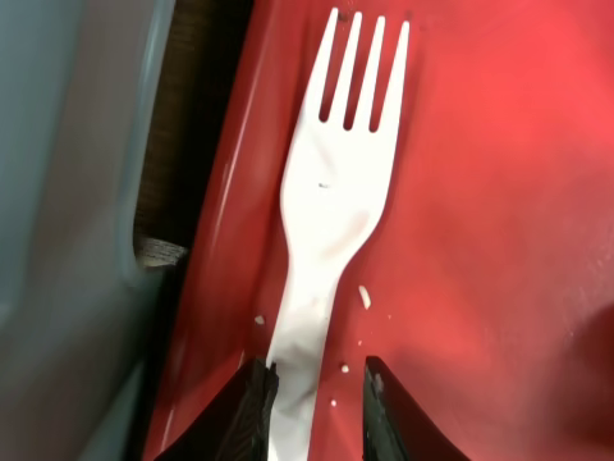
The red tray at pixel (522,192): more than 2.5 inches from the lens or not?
Yes
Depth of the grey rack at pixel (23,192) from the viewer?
2.3 inches
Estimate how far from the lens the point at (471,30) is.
3.9 inches
